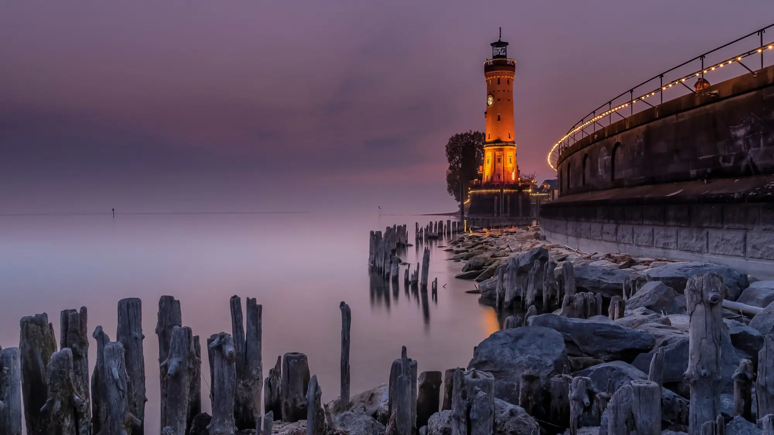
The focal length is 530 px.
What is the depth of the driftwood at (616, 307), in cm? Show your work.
Edges: (617, 295), (615, 320)
True size ≈ 39.6 cm
Size in the image = sqrt((617 - 615)^2 + (320 - 295)^2) = 25 px
Distance from the camera = focal length * true size / size in the image = 530 * 39.6 / 25 = 839.5 cm
